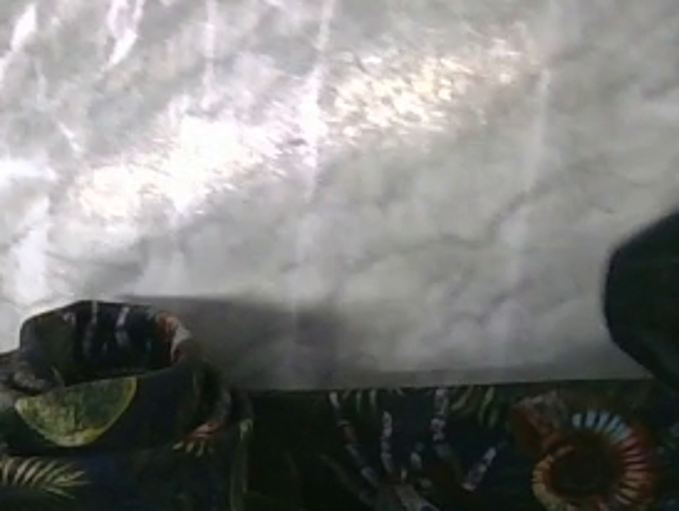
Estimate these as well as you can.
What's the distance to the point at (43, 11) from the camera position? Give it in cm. about 17.2 centimetres
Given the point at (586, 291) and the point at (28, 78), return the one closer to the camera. the point at (586, 291)
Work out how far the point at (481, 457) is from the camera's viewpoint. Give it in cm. about 15.0 centimetres
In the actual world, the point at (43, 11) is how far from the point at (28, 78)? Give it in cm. about 1.2 centimetres
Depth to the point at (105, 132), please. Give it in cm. about 17.2 centimetres
